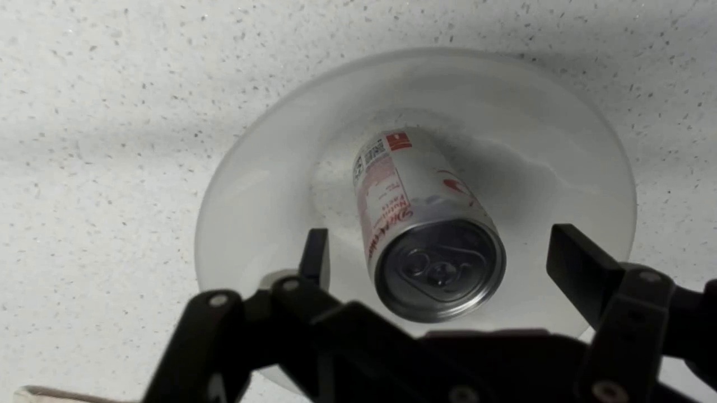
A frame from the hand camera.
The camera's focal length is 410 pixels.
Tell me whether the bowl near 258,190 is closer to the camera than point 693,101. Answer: Yes.
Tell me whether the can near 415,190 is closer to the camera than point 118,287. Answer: Yes.
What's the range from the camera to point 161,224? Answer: 26.5 cm.
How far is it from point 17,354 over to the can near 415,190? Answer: 33.6 cm.
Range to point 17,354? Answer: 30.9 cm.
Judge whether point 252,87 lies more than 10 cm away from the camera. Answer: Yes.
